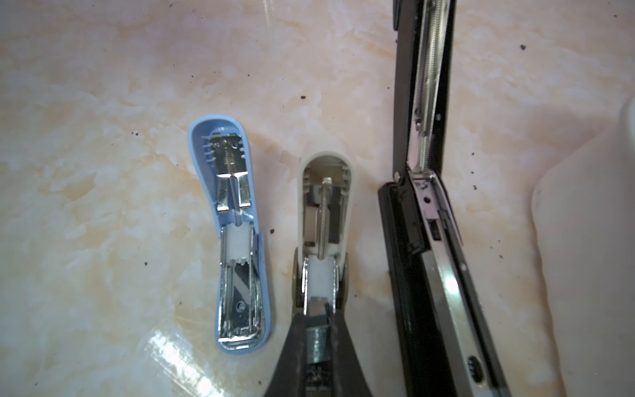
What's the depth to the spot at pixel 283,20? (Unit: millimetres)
224 millimetres.
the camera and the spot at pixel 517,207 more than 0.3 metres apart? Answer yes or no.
No.
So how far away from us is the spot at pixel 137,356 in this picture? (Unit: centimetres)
11.2 centimetres.
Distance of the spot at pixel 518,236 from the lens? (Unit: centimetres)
14.1 centimetres.
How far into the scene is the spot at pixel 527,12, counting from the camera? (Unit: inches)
9.5 inches.
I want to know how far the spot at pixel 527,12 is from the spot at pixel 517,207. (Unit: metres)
0.236 metres.
